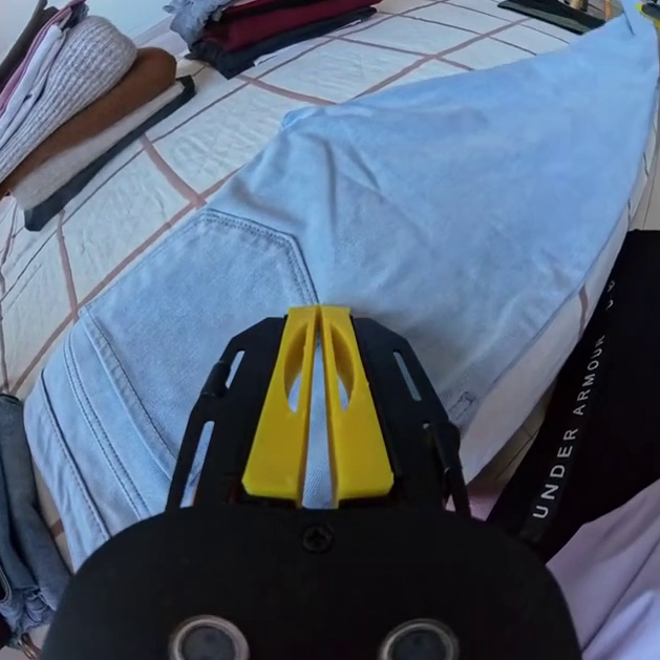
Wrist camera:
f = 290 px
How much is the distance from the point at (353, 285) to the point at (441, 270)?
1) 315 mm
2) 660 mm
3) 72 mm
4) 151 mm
3
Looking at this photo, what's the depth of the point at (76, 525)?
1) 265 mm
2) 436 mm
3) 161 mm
3
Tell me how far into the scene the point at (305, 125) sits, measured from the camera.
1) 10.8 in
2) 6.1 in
1
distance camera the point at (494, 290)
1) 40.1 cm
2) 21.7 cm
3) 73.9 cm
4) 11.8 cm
2
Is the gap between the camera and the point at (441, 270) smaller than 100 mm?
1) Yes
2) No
2
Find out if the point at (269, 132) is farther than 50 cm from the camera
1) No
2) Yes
1
